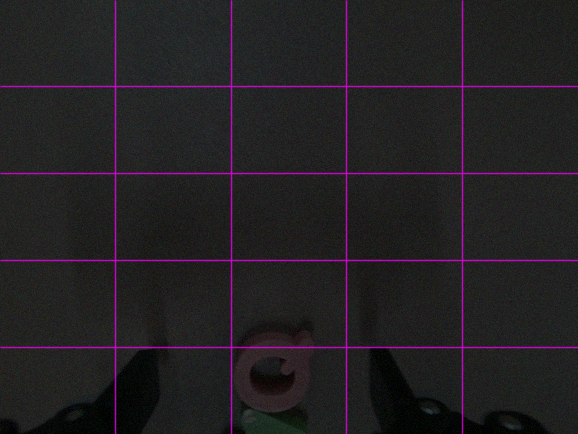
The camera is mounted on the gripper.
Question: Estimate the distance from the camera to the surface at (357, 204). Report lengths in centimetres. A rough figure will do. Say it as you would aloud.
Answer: Sixteen centimetres.

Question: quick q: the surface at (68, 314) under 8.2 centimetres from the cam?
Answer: No.

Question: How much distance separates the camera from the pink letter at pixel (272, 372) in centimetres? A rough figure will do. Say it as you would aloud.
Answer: Sixteen centimetres.

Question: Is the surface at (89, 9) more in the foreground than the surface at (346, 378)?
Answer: Yes.

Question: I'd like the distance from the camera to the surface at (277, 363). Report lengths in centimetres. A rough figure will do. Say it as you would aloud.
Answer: Sixteen centimetres.

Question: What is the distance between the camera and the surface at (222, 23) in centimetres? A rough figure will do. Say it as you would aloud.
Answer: Fourteen centimetres.

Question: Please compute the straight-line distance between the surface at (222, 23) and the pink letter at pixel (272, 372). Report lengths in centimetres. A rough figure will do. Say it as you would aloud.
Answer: Fifteen centimetres.

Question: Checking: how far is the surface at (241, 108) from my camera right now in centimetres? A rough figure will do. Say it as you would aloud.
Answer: Fifteen centimetres.

